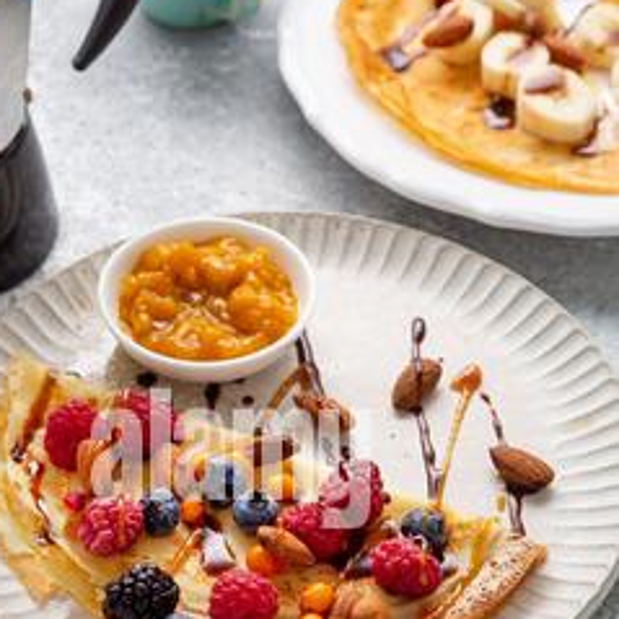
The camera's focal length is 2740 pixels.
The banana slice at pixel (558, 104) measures 29 mm across.
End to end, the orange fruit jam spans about 64 mm.
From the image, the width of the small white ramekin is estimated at 77 mm.
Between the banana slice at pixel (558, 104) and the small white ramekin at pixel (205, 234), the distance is 160 mm.
